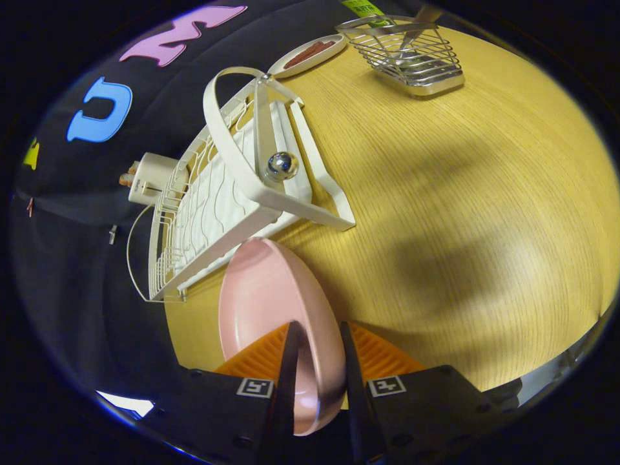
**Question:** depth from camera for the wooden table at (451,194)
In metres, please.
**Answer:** 0.114 m

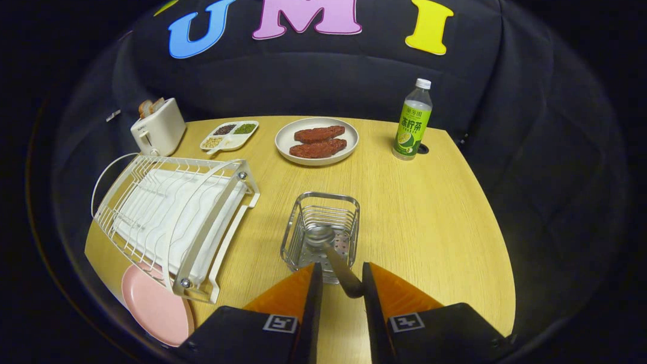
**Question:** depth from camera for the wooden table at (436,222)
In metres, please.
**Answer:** 0.292 m

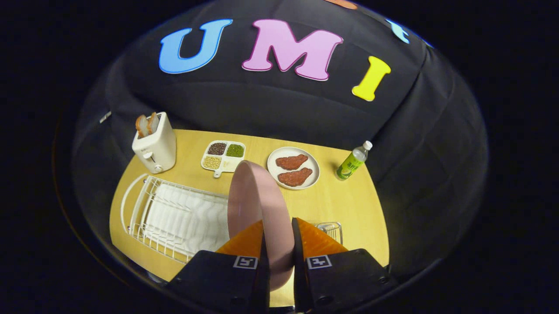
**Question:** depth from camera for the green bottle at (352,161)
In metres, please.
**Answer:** 0.466 m

